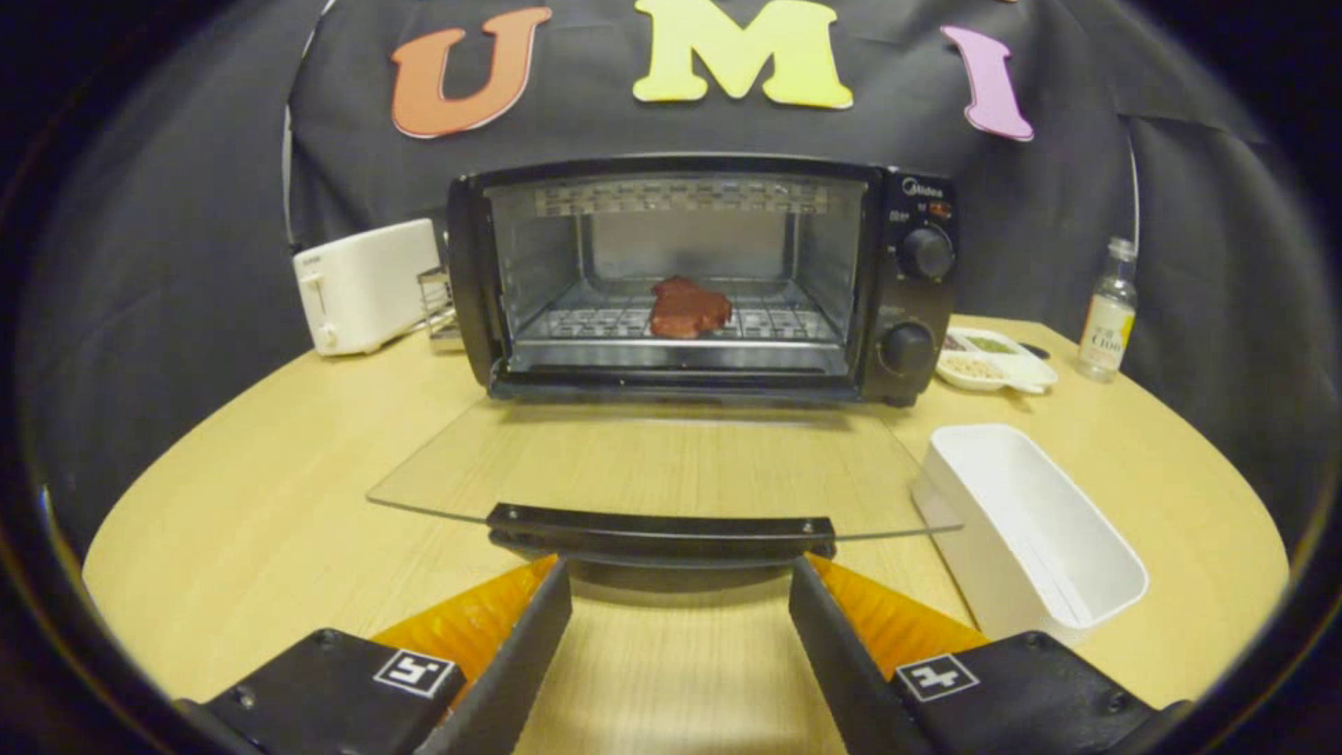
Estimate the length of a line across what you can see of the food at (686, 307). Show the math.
Physical size ≈ 5.9 cm
Endpoints: (654, 305), (731, 312)
Apparent size = √((731 - 654)² + (312 - 305)²) = 77 px
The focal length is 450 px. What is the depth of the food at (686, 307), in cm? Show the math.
Depth = focal length × physical size / apparent size = 450 × 5.9 / 77 = 34.5 cm
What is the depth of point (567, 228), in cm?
42.0
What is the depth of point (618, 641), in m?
0.153
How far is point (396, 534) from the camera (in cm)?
19.3
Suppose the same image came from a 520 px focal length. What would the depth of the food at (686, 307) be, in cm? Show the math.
Depth = focal length × physical size / apparent size = 520 × 5.9 / 77 = 39.8 cm
